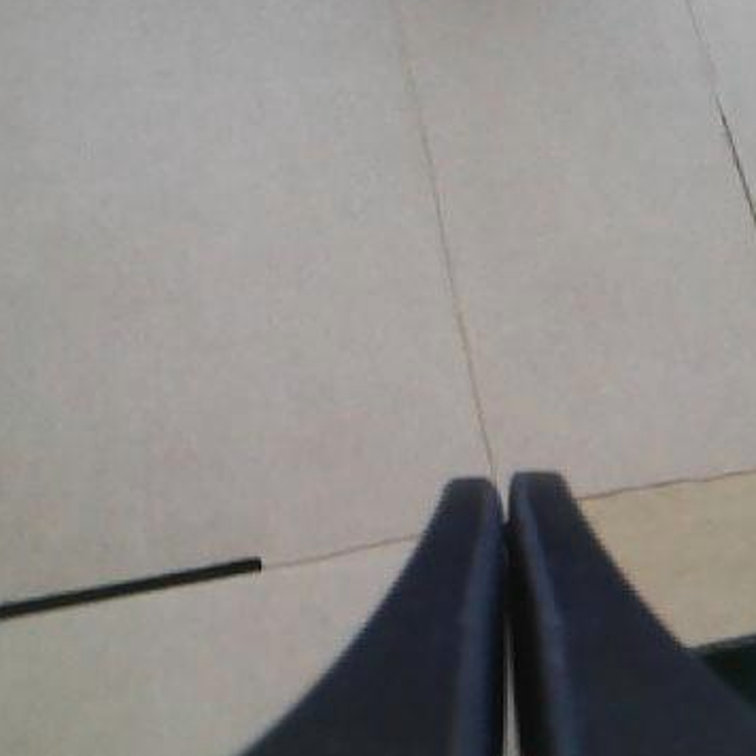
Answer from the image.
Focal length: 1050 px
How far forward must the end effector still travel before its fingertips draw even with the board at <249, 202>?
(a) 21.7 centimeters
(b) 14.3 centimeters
a
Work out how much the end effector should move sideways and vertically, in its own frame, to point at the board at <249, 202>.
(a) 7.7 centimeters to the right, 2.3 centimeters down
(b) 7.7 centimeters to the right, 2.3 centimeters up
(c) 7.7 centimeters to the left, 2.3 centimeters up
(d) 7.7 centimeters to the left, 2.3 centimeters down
d
